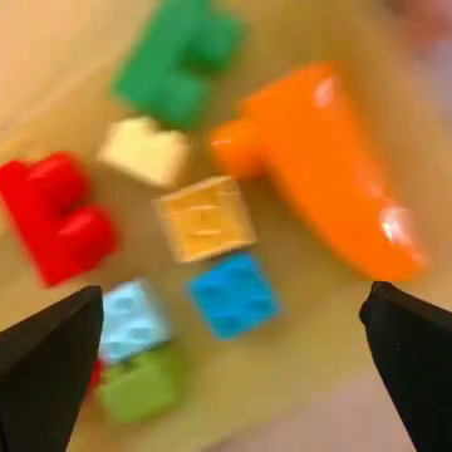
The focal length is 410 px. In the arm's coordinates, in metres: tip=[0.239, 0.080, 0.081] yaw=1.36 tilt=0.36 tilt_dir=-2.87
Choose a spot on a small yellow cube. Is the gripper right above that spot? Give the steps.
Small yellow cube: at (204, 219)
Going straight down, the gripper lands at: (246, 266)
Gap right in the picture ≈ -0.019 m
Gap up in the picture ≈ 0.022 m
Picture right, in the arm's axes = (cos(yaw), sin(yaw)) = (cos(1.36), sin(1.36)) = (0.209, 0.978)
Picture up, in the arm's axes = (-sin(yaw), cos(yaw)) = (-0.978, 0.209)
Move = gap right × picture right + gap up × picture up = -0.019 × (0.209, 0.978) + 0.022 × (-0.978, 0.209) = (-0.025, -0.014) m
Goal = tip + move = (0.239, 0.080) + (-0.025, -0.014) = (0.214, 0.066) m
Distance to move = √((-0.025)² + (-0.014)²) = 0.029 m
Lined up (within 0.02 m)? 0.029 ≥ 0.02, so no
